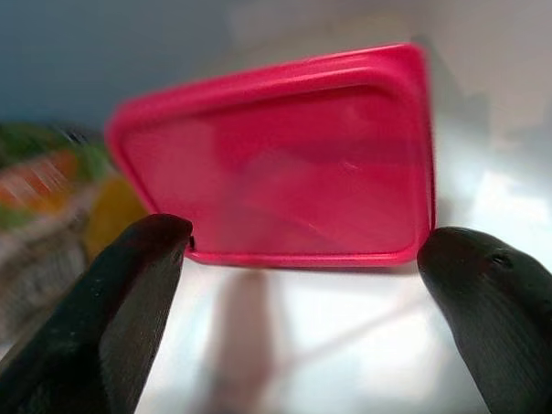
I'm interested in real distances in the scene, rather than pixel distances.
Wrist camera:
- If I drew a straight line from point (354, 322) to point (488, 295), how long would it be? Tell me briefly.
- Estimated: 0.05 m.
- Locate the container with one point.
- (280, 162)
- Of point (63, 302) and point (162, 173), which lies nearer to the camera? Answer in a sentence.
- I'd say point (63, 302).
